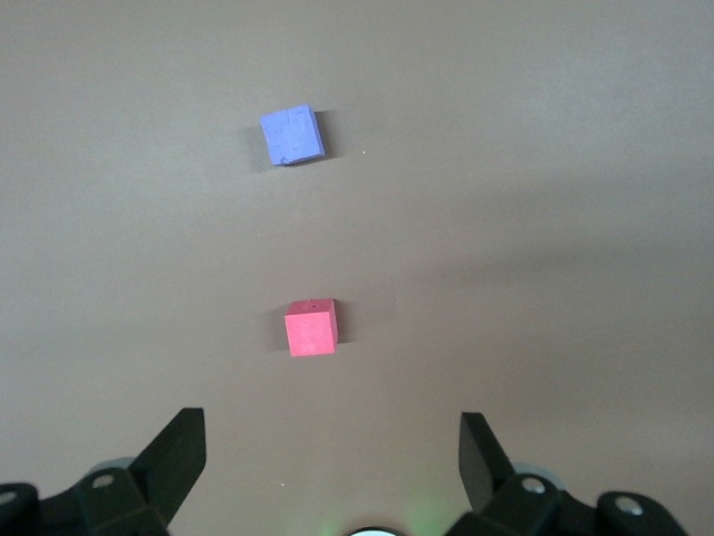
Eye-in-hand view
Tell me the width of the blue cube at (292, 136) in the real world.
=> 6.3 cm
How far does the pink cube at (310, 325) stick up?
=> 5.7 cm
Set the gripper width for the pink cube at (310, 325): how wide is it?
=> 6.7 cm
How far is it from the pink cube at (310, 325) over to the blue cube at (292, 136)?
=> 23.9 cm
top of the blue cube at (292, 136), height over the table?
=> 5.7 cm
